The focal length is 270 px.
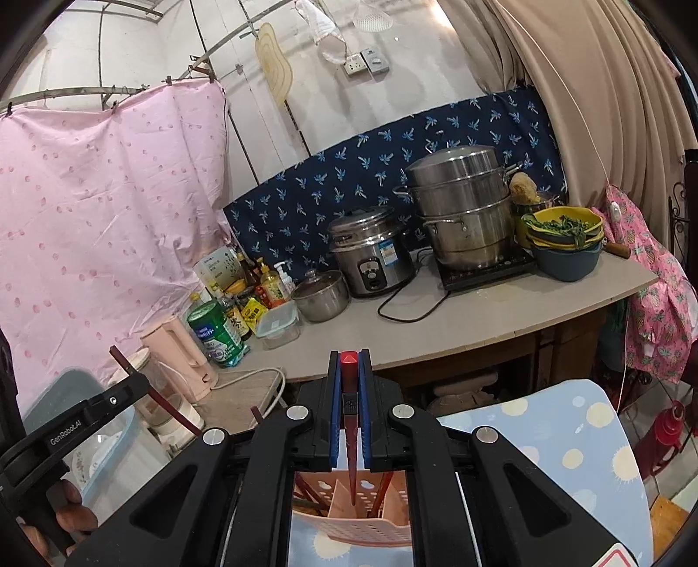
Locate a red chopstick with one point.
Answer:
[351,471]

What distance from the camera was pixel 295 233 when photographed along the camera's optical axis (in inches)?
45.39

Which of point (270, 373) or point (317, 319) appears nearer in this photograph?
point (270, 373)

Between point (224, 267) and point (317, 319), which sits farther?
point (224, 267)

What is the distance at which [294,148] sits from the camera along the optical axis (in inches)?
41.61

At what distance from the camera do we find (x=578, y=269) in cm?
49.9

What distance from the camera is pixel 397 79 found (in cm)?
84.8

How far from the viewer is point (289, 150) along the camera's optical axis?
1.062 metres

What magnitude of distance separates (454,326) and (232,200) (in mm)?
1146

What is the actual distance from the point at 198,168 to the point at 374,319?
37.47 inches

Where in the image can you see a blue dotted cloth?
[567, 441]

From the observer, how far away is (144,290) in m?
0.677

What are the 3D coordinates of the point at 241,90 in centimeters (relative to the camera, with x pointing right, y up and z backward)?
(-52.4, 96.4, -93.4)

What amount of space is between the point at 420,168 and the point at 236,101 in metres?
0.997

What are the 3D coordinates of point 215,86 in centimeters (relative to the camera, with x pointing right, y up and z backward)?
(-63.7, 96.7, -86.6)

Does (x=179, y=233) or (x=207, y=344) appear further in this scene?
(x=179, y=233)

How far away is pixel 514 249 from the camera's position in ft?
2.286

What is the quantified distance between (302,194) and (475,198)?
0.703 metres

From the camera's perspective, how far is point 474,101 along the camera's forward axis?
74.1 cm
